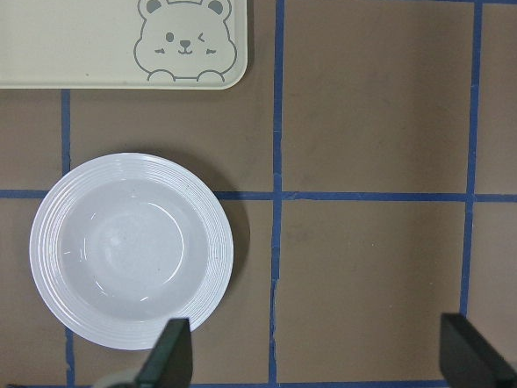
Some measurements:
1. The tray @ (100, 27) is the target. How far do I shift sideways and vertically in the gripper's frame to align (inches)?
Left: 9 inches and up: 8 inches
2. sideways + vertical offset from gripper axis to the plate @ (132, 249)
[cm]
Left: 19 centimetres and down: 6 centimetres
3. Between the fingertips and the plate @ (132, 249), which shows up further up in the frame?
The plate @ (132, 249)
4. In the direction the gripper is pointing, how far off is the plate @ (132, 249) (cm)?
About 31 centimetres
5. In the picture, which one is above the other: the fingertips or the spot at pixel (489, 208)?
The spot at pixel (489, 208)
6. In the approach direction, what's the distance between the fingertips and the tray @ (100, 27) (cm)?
About 32 centimetres
